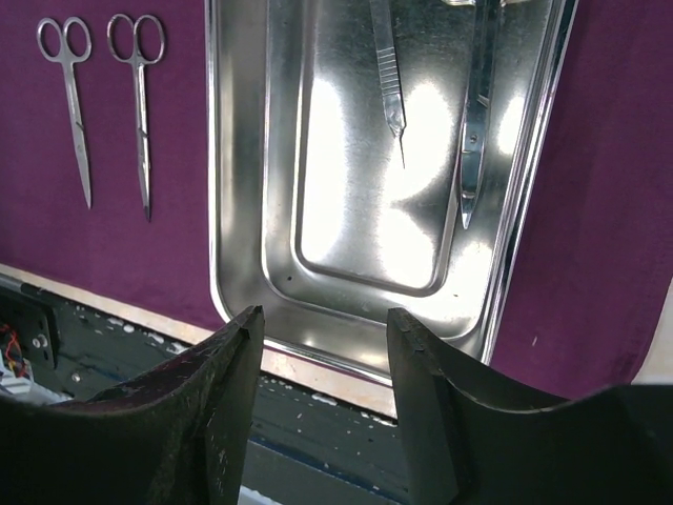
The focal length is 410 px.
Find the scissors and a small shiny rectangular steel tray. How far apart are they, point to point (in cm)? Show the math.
Scissors: pixel (66, 57), depth ≈ 29.5 cm
Small shiny rectangular steel tray: pixel (330, 236), depth ≈ 25.2 cm
Gap across the image ≈ 23.3 cm
Depth gap = 29.5 - 25.2 = 4.3 cm
Total distance = √(gap across the image² + depth gap²) = √(23.3² + 4.3²) = 23.7 cm
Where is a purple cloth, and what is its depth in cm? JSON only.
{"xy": [594, 262], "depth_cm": 19.7}
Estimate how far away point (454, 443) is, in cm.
7.0
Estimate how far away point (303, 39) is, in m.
0.22
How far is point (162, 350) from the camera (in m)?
0.35
